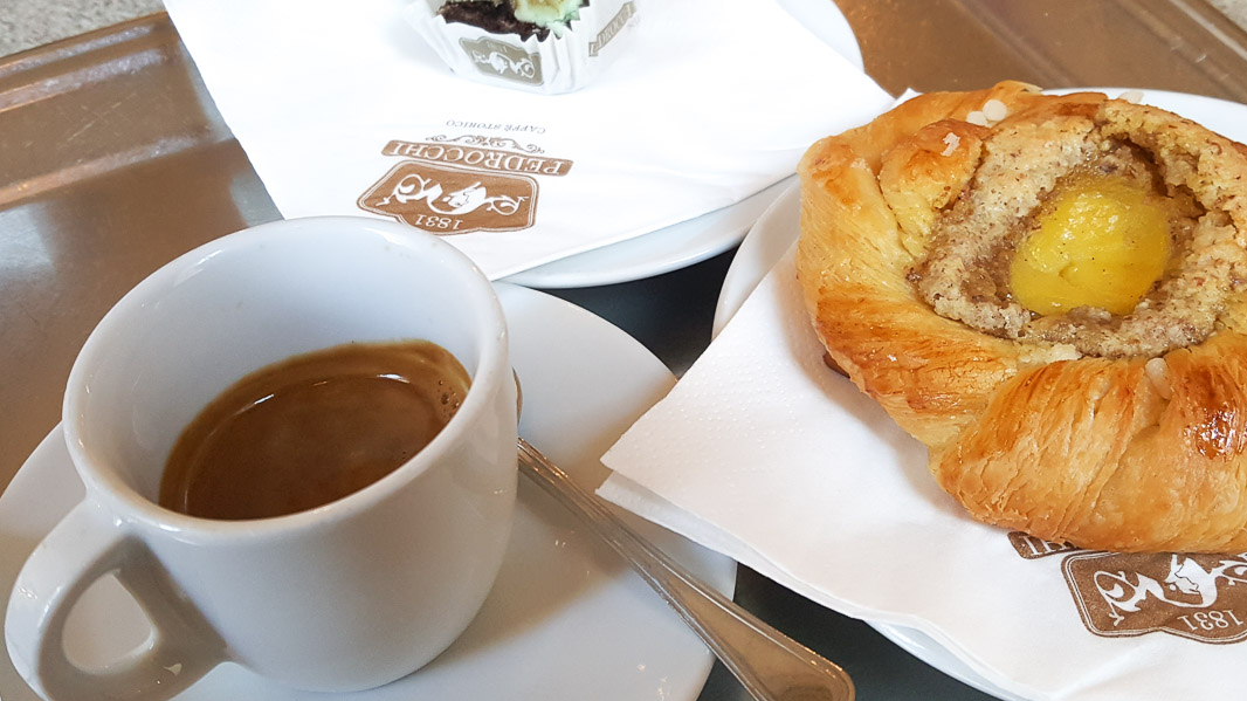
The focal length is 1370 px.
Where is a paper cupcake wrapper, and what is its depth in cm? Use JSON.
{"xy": [536, 54], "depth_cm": 29.6}
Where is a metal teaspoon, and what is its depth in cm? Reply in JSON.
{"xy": [718, 622], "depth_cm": 19.0}
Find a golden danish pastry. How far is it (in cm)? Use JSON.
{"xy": [1095, 315], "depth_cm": 22.6}
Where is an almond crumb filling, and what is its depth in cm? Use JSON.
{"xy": [1116, 151], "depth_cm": 24.7}
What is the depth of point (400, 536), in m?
0.175
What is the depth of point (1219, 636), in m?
0.192
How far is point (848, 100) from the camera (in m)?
0.286
